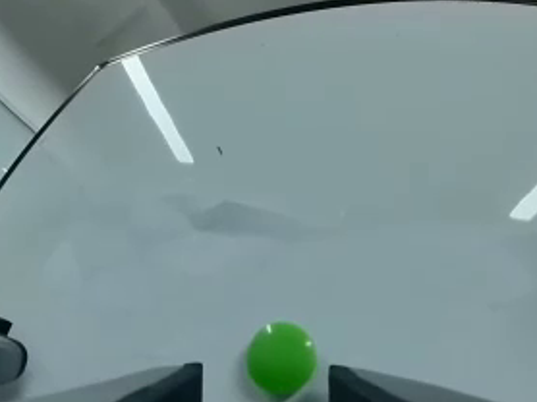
For a two-finger grasp, how wide is the magnet located at (281, 360)? Tell me briefly.

Close to 1.2 inches.

